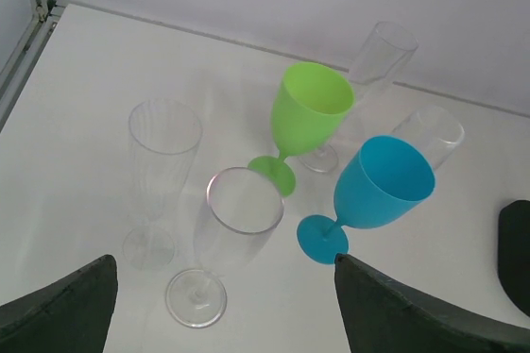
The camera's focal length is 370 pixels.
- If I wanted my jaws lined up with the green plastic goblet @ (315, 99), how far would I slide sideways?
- About 0.105 m to the right, I think.
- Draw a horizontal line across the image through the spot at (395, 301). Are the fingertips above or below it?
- The fingertips appear above the spot at (395, 301) in the image.
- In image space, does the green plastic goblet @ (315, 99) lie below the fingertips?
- No.
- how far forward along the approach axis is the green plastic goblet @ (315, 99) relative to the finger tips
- 0.308 m along the approach axis.
